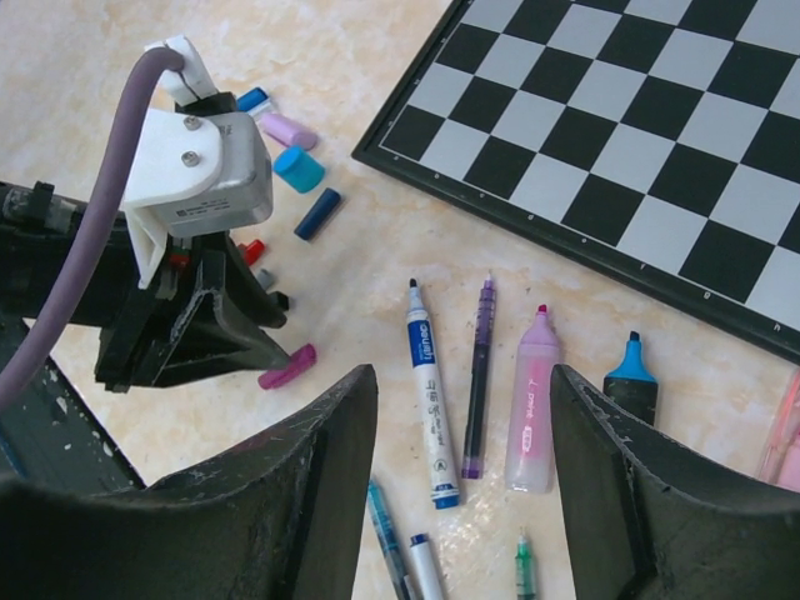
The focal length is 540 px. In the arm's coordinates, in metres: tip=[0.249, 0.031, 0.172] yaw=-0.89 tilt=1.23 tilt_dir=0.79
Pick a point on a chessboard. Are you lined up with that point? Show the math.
Chessboard: pixel (711, 143)
Where the gripper would land if lowered vertically: (550, 435)
Gap right in the picture ≈ 0.098 m
Gap up in the picture ≈ 0.153 m
Picture right, in the arm's axes = (cos(yaw), sin(yaw)) = (cos(-0.89), sin(-0.89)) = (0.629, -0.777)
Picture up, in the arm's axes = (-sin(yaw), cos(yaw)) = (0.777, 0.629)
Move = gap right × picture right + gap up × picture up = 0.098 × (0.629, -0.777) + 0.153 × (0.777, 0.629) = (0.181, 0.020) m
New position = tip + move = (0.249, 0.031) + (0.181, 0.020) = (0.430, 0.051) m
Distance to move = √(0.181² + 0.020²) = 0.182 m
Lined up (within 0.02 m)? 0.182 ≥ 0.02, so no
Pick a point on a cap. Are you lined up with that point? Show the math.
Cap: pixel (296, 168)
Where the gripper would land if lowered vertically: (550, 435)
Gap right in the picture ≈ -0.170 m
Gap up in the picture ≈ 0.188 m
Picture right, in the arm's axes = (cos(yaw), sin(yaw)) = (cos(-0.89), sin(-0.89)) = (0.629, -0.777)
Picture up, in the arm's axes = (-sin(yaw), cos(yaw)) = (0.777, 0.629)
Move = gap right × picture right + gap up × picture up = -0.170 × (0.629, -0.777) + 0.188 × (0.777, 0.629) = (0.039, 0.250) m
New position = tip + move = (0.249, 0.031) + (0.039, 0.250) = (0.288, 0.281) m
Distance to move = √(0.039² + 0.250²) = 0.253 m
Lined up (within 0.02 m)? 0.253 ≥ 0.02, so no
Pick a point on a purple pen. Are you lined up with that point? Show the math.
Purple pen: pixel (484, 319)
Where the gripper would land if lowered vertically: (550, 435)
Gap right in the picture ≈ -0.038 m
Gap up in the picture ≈ 0.069 m
Picture right, in the arm's axes = (cos(yaw), sin(yaw)) = (cos(-0.89), sin(-0.89)) = (0.629, -0.777)
Picture up, in the arm's axes = (-sin(yaw), cos(yaw)) = (0.777, 0.629)
Move = gap right × picture right + gap up × picture up = -0.038 × (0.629, -0.777) + 0.069 × (0.777, 0.629) = (0.030, 0.073) m
New position = tip + move = (0.249, 0.031) + (0.030, 0.073) = (0.279, 0.104) m
Distance to move = √(0.030² + 0.073²) = 0.079 m
Lined up (within 0.02 m)? 0.079 ≥ 0.02, so no
